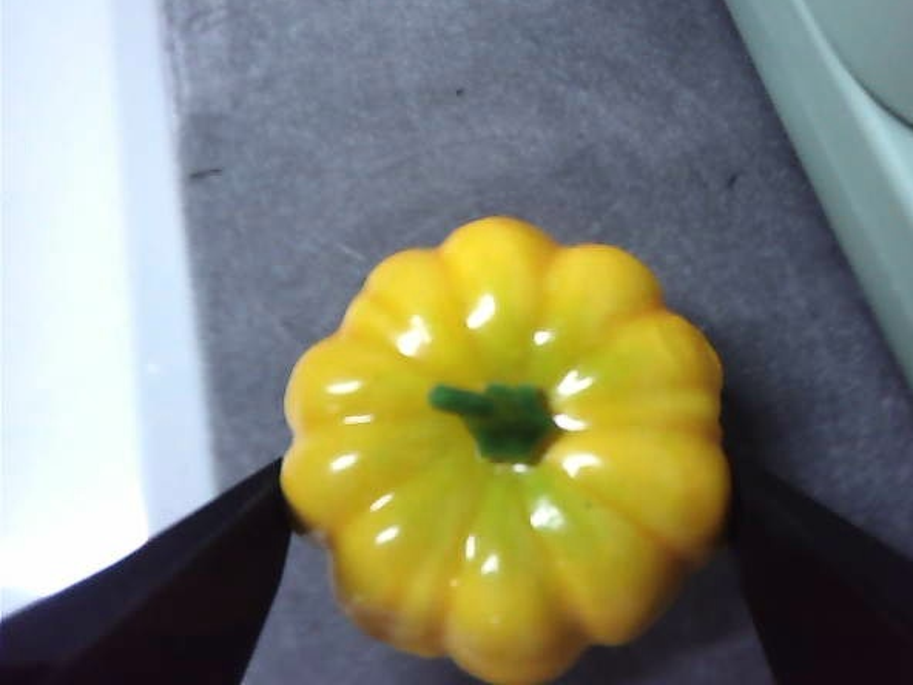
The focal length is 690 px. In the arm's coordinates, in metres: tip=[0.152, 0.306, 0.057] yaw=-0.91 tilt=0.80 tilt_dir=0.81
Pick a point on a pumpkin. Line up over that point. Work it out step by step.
Pumpkin: pixel (509, 438)
Where the gripper would land: (511, 479)
Error right in the image ≈ 0.003 m
Error up in the image ≈ 0.001 m
Image right, in the arm's axes = (cos(yaw), sin(yaw)) = (cos(-0.91), sin(-0.91)) = (0.614, -0.790)
Image up, in the arm's axes = (-sin(yaw), cos(yaw)) = (0.790, 0.614)
Move = error right * image right + error up * image up = 0.003 * (0.614, -0.790) + 0.001 * (0.790, 0.614) = (0.003, -0.002) m
Goal = tip + move = (0.152, 0.306) + (0.003, -0.002) = (0.155, 0.304) m
Length of the move = sqrt(0.003^2 + (-0.002)^2) = 0.004 m
Lined up before moving (within 0.02 m)? 0.004 < 0.02, so yes
